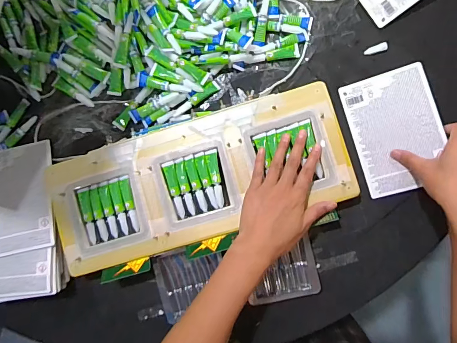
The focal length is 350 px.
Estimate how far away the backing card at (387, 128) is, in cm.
49.9
